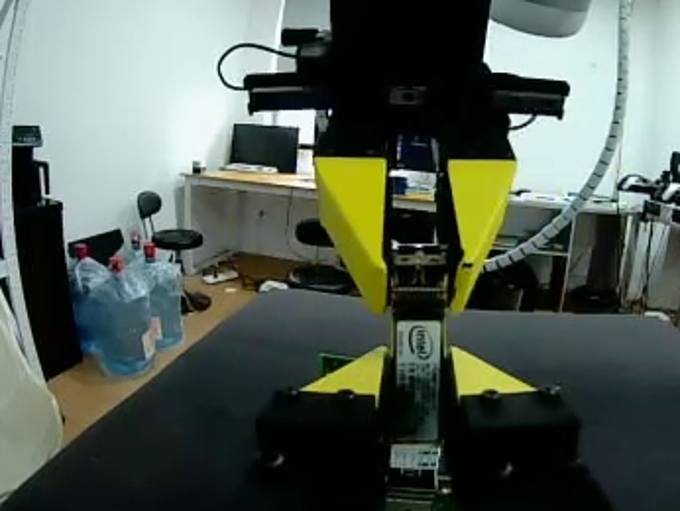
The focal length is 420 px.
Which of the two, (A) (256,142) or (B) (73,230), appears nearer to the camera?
(B) (73,230)

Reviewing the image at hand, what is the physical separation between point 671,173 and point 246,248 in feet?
10.299

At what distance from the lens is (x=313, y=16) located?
113.76 inches

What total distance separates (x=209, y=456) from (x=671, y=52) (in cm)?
353.5

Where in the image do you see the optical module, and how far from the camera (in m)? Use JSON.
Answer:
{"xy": [417, 340], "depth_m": 0.109}

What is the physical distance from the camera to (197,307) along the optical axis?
236.9 cm

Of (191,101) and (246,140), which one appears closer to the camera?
(191,101)

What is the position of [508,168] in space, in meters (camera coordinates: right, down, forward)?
(0.063, -0.032, 0.143)

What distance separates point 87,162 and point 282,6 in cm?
204.2

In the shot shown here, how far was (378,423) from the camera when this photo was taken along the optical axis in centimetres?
9.0

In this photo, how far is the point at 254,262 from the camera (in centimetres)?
328.1

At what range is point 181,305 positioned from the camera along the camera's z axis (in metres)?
2.302

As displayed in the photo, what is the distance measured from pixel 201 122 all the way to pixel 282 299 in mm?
2535

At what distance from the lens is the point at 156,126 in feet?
7.778

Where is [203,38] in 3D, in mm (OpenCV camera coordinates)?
(-1037, -1477, 2543)

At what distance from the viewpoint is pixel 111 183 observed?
210.2 cm

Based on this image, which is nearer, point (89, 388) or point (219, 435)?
point (219, 435)

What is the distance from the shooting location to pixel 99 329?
159.1cm
